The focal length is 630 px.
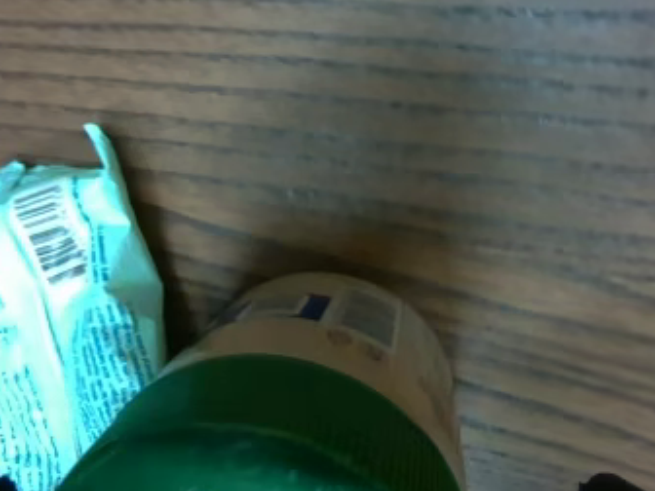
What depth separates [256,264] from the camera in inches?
6.43

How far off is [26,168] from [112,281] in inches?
1.80

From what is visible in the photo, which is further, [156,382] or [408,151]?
[408,151]

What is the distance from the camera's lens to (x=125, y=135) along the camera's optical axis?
162mm

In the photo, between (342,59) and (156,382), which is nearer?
(156,382)

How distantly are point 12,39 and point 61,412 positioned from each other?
9.6 centimetres

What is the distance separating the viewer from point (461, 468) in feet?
0.360

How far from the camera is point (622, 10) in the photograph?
140mm

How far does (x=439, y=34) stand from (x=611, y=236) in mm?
61

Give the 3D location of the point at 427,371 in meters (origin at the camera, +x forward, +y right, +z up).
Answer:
(0.127, 0.020, -0.025)

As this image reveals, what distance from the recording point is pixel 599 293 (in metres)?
0.152

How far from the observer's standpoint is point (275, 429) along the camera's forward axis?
8.2 cm

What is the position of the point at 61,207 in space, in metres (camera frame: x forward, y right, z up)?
(0.147, -0.062, 0.009)

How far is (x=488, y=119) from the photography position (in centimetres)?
14.8

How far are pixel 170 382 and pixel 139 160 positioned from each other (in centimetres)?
8.2

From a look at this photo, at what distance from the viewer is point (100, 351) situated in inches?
5.81

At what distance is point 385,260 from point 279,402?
75 mm

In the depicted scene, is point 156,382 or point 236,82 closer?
point 156,382

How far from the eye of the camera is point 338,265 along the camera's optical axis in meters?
0.160

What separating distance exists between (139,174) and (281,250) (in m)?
0.042

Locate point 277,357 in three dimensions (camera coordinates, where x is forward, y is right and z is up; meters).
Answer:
(0.100, -0.008, -0.018)
